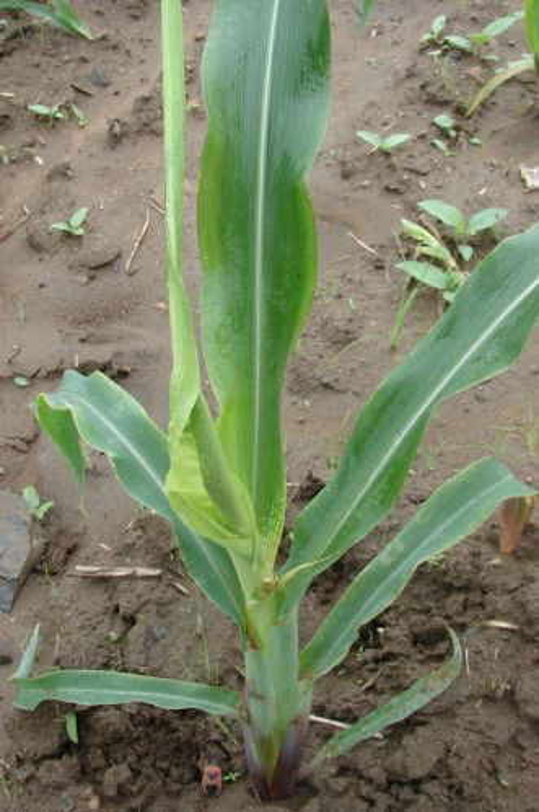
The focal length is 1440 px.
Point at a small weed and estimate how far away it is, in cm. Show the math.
Location: (482, 38)
Opposite edges: (443, 44), (523, 15)
Size in the image = √((523 - 443)² + (44 - 15)²) = 85 px
Real size ≈ 6.2 cm
Distance from the camera = focal length × real size / size in the image = 1440 × 6.2 / 85 = 105.0 cm
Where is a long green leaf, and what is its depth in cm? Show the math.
Location: (134, 468)
Opposite edges: (62, 380), (241, 622)
Size in the image = √((241 - 62)² + (622 - 380)²) = 301 px
Real size ≈ 14.0 cm
Distance from the camera = focal length × real size / size in the image = 1440 × 14.0 / 301 = 67.0 cm
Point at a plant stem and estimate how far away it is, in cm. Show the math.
Location: (276, 711)
Opposite edges: (272, 799), (293, 610)
Size in the image = √((293 - 272)² + (799 - 610)²) = 190 px
Real size ≈ 8.6 cm
Distance from the camera = focal length × real size / size in the image = 1440 × 8.6 / 190 = 65.2 cm
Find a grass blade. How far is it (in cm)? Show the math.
Location: (393, 708)
Opposite edges: (305, 772), (461, 659)
Size in the image = √((461 - 305)² + (772 - 659)²) = 193 px
Real size ≈ 8.3 cm
Distance from the camera = focal length × real size / size in the image = 1440 × 8.3 / 193 = 61.9 cm
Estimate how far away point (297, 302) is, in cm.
61.7
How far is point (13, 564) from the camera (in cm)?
76.9
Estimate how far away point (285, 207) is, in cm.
61.3
